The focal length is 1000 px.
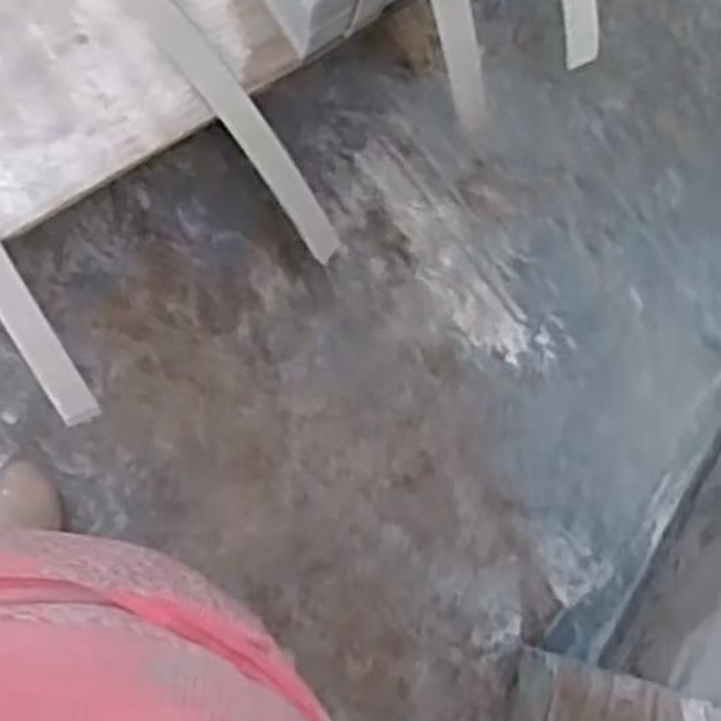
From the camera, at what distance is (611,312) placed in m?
1.339

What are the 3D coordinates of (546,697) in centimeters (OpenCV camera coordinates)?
(21.6, 39.3, 114.6)

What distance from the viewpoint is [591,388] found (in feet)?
4.304

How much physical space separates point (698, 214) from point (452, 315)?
0.366m

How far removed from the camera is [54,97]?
97.4 cm

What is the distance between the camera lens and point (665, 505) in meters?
1.313

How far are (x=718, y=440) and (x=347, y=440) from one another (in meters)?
0.491

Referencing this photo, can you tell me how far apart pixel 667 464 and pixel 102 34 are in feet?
2.825

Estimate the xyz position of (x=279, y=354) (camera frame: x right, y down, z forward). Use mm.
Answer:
(-103, -6, 1240)

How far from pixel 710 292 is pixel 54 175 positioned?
2.855 ft

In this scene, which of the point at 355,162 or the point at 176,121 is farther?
the point at 355,162

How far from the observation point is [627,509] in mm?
1308

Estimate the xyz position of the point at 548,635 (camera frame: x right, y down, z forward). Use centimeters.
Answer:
(23.7, 35.1, 125.8)

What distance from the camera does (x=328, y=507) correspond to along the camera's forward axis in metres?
1.217

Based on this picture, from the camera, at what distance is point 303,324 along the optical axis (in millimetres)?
1252

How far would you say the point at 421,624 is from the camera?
122.2 centimetres

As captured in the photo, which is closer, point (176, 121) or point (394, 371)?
point (176, 121)

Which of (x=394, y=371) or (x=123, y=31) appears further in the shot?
(x=394, y=371)

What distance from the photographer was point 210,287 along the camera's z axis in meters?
1.229

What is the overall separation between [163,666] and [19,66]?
2.549ft

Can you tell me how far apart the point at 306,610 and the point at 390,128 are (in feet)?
2.021
